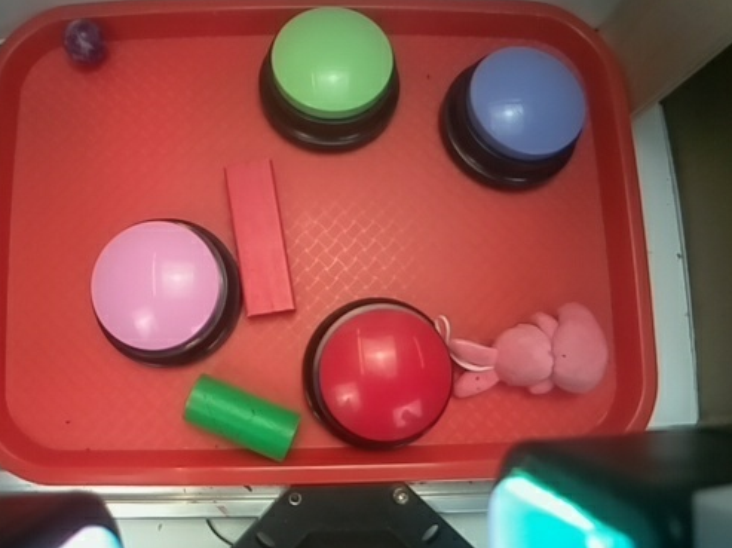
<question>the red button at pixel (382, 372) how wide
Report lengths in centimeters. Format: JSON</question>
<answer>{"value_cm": 8.4}</answer>
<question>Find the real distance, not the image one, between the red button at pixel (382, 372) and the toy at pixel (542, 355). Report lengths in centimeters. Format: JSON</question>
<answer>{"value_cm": 9.5}</answer>
